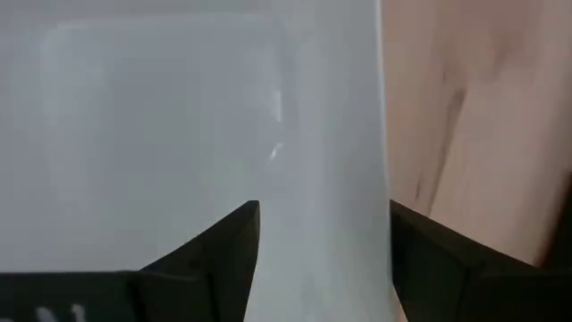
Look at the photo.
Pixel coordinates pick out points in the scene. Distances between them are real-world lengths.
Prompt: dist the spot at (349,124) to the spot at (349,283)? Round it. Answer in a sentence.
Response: A straight line from the spot at (349,124) to the spot at (349,283) would be 10cm long.

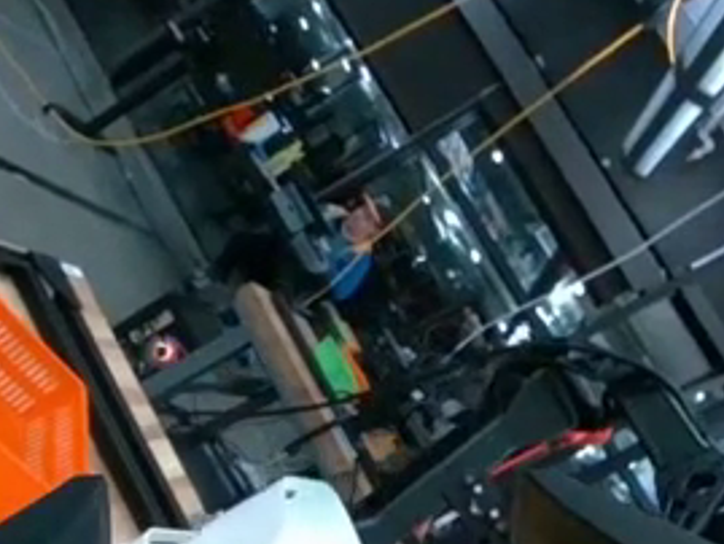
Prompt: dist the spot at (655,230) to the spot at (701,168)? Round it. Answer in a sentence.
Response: A straight line from the spot at (655,230) to the spot at (701,168) would be 35cm long.

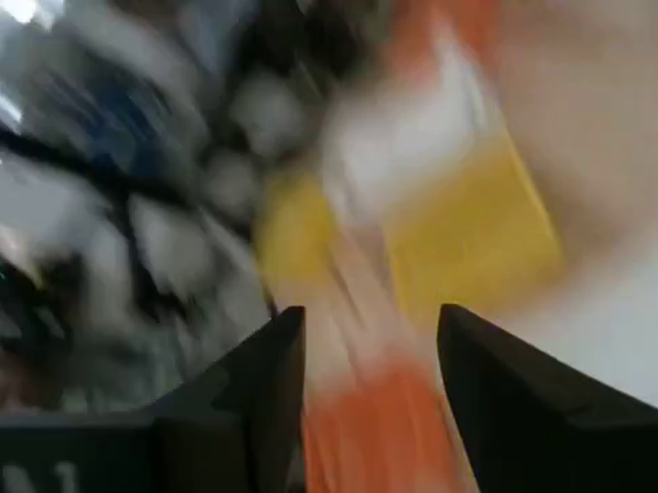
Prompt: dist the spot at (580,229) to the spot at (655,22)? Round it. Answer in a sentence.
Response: A straight line from the spot at (580,229) to the spot at (655,22) would be 17cm long.

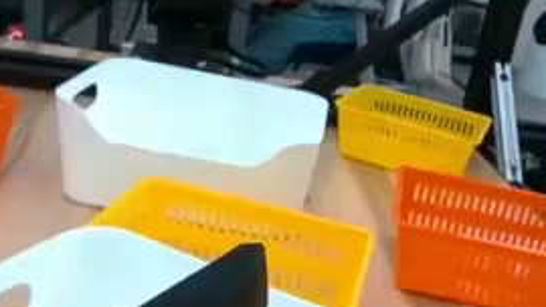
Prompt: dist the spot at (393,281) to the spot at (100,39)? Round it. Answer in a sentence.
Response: A straight line from the spot at (393,281) to the spot at (100,39) would be 250cm long.

